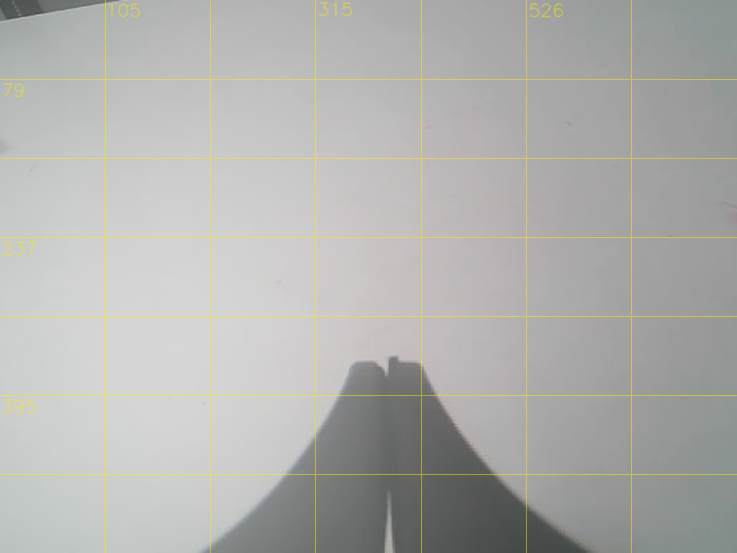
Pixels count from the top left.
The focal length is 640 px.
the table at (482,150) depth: 42 centimetres
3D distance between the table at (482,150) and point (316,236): 13 centimetres
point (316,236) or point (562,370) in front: point (562,370)
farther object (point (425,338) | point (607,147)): point (607,147)
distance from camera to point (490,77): 49 centimetres
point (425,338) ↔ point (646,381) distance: 10 centimetres
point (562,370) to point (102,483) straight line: 21 centimetres
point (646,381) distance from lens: 28 centimetres
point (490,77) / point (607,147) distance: 12 centimetres
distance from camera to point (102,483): 28 centimetres
